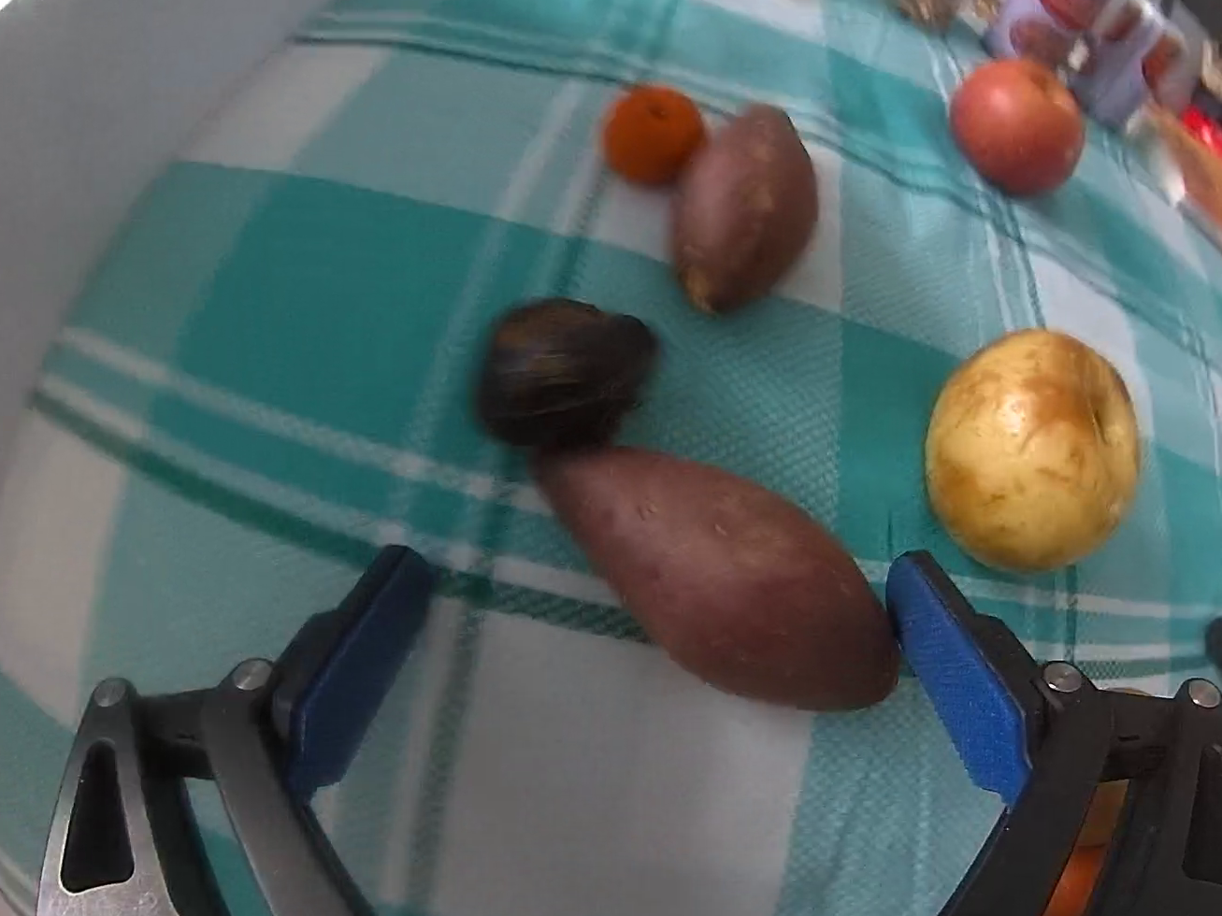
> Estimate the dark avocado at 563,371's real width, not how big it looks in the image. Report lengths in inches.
Roughly 1.4 inches.
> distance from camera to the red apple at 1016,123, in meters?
The red apple at 1016,123 sits about 0.194 meters away.
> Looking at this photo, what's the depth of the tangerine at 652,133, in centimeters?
I'd estimate 15.7 centimeters.
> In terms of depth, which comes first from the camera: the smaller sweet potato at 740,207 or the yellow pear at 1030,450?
The yellow pear, I think.
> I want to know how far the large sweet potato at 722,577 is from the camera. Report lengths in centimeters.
9.4 centimeters.
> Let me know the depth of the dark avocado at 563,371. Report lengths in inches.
Estimated at 4.4 inches.
